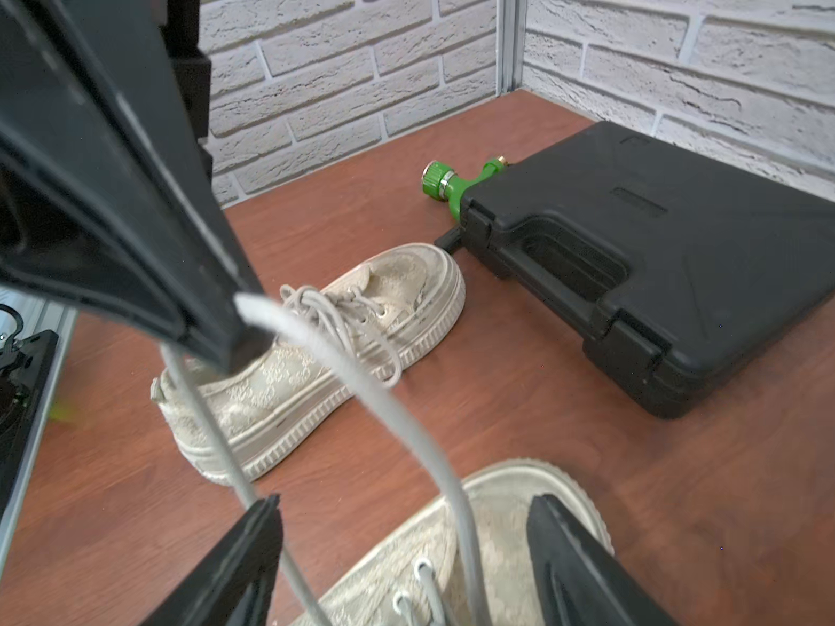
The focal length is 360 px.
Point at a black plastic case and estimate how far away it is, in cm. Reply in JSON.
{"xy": [678, 256], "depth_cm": 23.7}
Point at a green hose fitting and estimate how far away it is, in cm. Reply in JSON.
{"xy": [443, 184], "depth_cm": 42.0}
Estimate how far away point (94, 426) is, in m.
0.32
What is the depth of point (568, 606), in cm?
8.1
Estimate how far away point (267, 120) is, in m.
0.56
